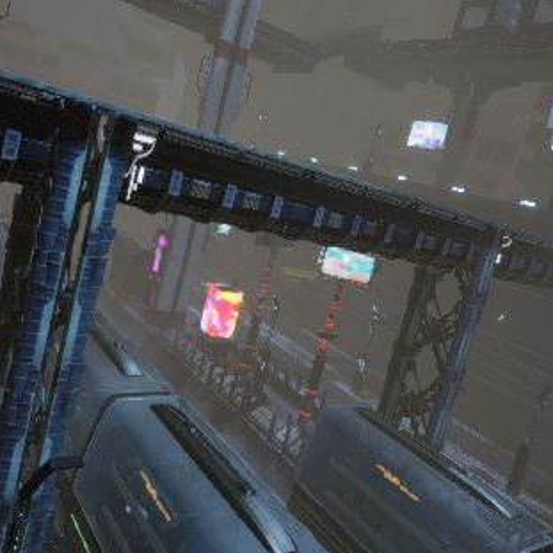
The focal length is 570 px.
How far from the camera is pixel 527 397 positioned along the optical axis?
30.9 metres

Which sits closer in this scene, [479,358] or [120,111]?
[120,111]

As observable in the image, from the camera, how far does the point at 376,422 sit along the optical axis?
17912 mm

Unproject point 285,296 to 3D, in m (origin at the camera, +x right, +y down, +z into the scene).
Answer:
(1.18, 1.70, 52.01)

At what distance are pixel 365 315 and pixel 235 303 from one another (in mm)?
10446

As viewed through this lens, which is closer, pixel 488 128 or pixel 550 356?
pixel 550 356

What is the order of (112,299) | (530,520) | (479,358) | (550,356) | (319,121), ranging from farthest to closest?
(319,121) → (112,299) → (479,358) → (550,356) → (530,520)

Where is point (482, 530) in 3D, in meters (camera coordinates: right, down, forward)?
(5.99, 7.29, 15.78)

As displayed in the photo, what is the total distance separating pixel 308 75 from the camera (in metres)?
76.7

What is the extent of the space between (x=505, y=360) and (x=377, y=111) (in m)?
46.0

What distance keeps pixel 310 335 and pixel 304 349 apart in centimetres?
459

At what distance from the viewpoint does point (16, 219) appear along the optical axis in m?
14.0

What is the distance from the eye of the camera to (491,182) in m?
52.0

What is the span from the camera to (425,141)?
59336 mm

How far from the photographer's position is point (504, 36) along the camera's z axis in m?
35.6

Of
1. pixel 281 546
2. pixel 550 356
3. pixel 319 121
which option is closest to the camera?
pixel 281 546

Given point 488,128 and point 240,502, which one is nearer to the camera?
point 240,502

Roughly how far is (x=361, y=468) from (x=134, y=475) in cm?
747

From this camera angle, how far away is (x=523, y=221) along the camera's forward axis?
32.9 m

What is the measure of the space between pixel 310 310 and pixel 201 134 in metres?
37.4

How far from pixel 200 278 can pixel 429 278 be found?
35947 mm

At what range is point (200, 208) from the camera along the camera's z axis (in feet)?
44.7

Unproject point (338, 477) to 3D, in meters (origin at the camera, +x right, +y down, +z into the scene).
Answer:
(2.38, 7.22, 20.54)
